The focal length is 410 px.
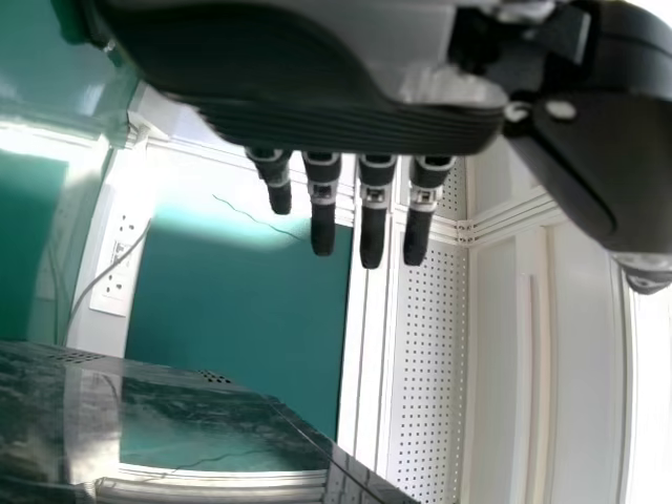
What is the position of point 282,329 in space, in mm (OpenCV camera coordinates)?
(-80, 114, 531)

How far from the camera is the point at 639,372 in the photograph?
1.364ft

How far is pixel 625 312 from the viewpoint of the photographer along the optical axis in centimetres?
44.2

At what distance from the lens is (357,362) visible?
0.564 meters

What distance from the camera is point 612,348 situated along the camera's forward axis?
1.478 feet

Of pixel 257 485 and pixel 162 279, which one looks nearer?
pixel 257 485

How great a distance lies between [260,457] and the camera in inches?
5.43

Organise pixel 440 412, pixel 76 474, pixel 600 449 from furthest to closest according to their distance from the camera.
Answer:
pixel 440 412 > pixel 600 449 > pixel 76 474

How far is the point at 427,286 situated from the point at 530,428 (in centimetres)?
26.5

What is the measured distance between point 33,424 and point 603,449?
55.8 cm

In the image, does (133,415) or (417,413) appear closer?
(133,415)

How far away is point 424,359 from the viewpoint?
2.005 feet

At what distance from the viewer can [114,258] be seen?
42.7 centimetres

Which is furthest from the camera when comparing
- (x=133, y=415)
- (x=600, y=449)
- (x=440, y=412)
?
(x=440, y=412)

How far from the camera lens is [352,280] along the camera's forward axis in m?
0.602

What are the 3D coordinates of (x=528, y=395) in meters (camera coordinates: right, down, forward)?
(0.243, 0.206, 0.507)

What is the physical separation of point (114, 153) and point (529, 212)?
1.903ft

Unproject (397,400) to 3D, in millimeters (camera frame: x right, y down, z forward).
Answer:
(74, 227, 570)

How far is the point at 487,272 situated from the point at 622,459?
35.1 cm

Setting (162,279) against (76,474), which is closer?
(76,474)

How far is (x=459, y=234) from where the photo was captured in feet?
2.290

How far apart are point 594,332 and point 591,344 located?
1.7 centimetres

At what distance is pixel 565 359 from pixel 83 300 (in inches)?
23.28
